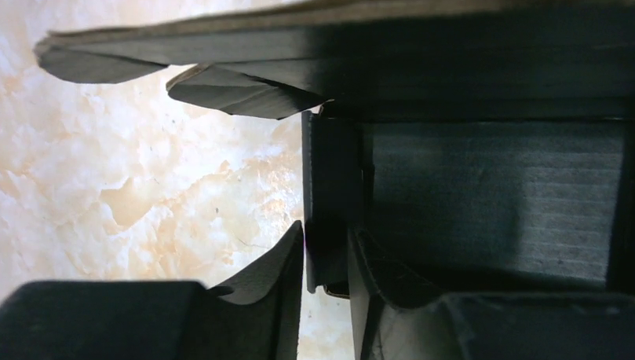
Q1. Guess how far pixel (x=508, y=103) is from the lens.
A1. 124 millimetres

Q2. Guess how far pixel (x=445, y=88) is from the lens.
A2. 99 millimetres

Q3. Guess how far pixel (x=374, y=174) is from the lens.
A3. 156 millimetres

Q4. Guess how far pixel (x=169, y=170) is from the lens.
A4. 202 millimetres

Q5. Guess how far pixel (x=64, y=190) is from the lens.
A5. 235 millimetres

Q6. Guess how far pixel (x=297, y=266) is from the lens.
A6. 115 millimetres

